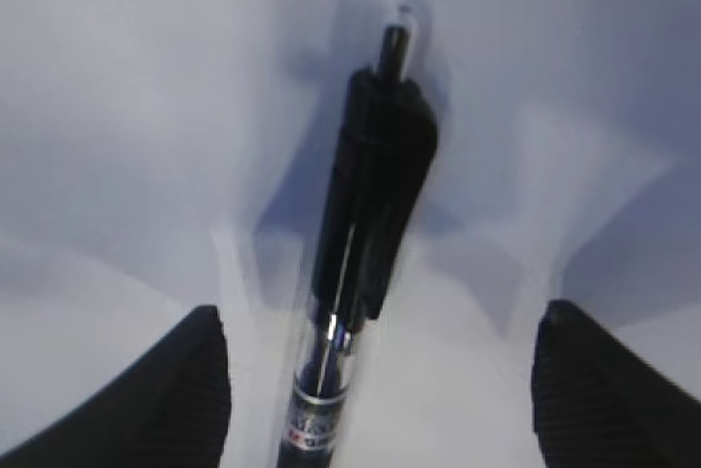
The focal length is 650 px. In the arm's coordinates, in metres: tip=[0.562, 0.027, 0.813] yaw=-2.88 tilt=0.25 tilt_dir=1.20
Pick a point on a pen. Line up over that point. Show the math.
Pen: at (360, 252)
Where the gripper would land: (377, 312)
Error right in the picture ≈ -0.003 m
Error up in the picture ≈ 0.015 m
Picture right, in the arm's axes = (cos(yaw), sin(yaw)) = (cos(-2.88), sin(-2.88)) = (-0.966, -0.259)
Picture up, in the arm's axes = (-sin(yaw), cos(yaw)) = (0.259, -0.966)
Move = error right * picture right + error up * picture up = -0.003 * (-0.966, -0.259) + 0.015 * (0.259, -0.966) = (0.007, -0.014) m
New position = tip + move = (0.562, 0.027) + (0.007, -0.014) = (0.569, 0.013) m
Length of the move = sqrt(0.007^2 + (-0.014)^2) = 0.016 m
Lined up before the move (within 0.02 m)? 0.016 < 0.02, so yes
